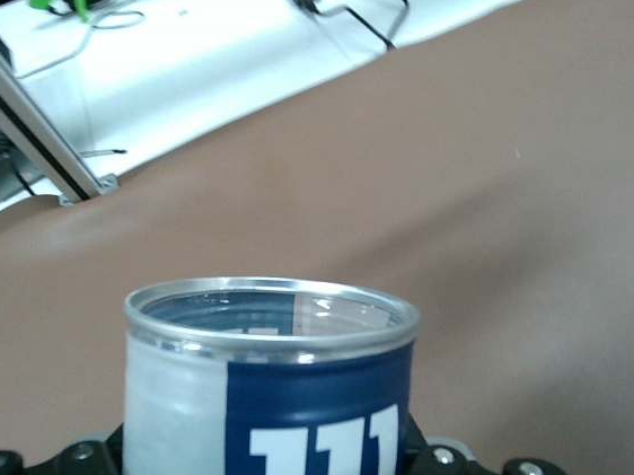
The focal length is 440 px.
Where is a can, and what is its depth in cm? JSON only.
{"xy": [267, 385], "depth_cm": 9.7}
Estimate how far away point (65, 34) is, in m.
0.87
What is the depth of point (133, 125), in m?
0.68
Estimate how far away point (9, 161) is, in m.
0.60
